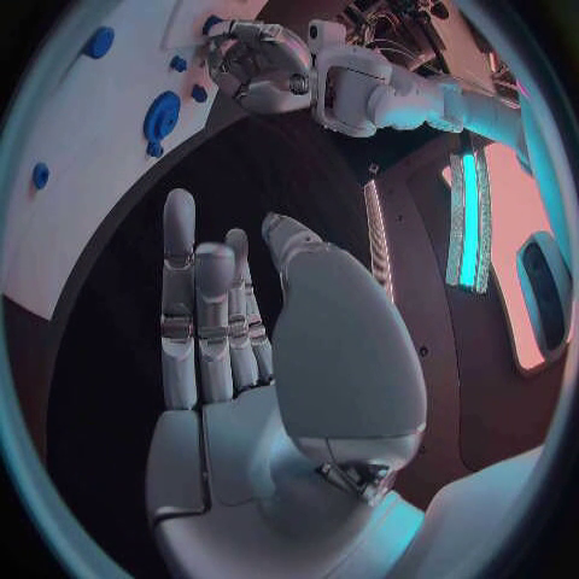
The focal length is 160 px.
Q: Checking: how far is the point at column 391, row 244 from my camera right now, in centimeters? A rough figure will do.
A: about 172 centimeters
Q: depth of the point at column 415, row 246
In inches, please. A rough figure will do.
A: about 56 inches
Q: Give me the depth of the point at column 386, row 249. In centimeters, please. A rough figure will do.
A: about 177 centimeters
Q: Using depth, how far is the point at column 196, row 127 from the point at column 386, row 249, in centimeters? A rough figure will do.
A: about 212 centimeters
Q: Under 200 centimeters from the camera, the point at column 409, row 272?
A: yes
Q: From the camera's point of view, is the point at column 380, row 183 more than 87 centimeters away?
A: yes
